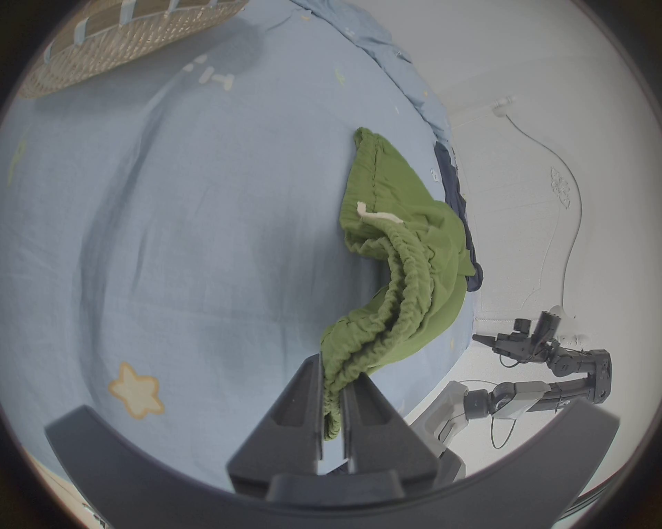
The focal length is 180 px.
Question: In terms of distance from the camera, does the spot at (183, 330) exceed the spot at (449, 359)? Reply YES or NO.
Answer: NO.

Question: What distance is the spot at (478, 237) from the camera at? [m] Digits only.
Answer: 0.758

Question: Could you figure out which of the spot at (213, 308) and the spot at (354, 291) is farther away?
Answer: spot at (354, 291)

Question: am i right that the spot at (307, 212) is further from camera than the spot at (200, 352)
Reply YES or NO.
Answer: YES.

